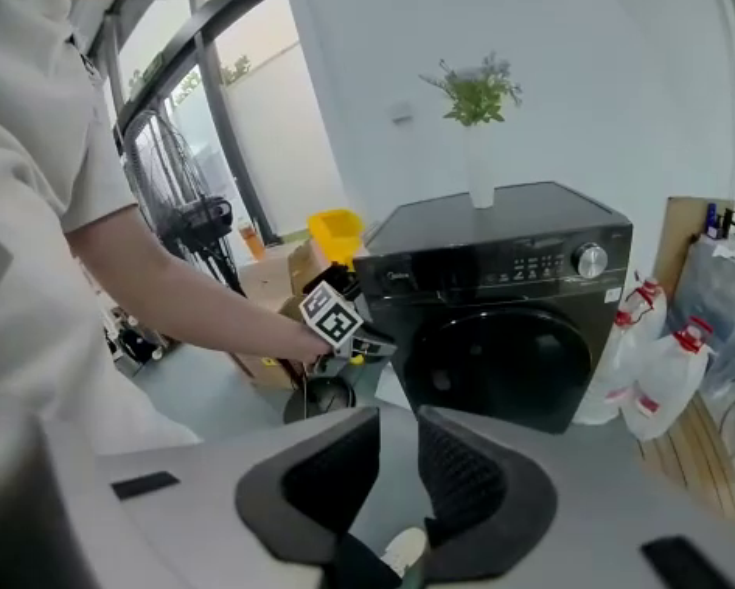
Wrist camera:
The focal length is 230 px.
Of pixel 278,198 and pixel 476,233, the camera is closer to pixel 476,233.
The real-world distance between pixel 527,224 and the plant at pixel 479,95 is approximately 0.310 m.
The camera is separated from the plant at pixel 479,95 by 0.388 m.
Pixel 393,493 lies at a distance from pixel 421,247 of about 0.899 m.
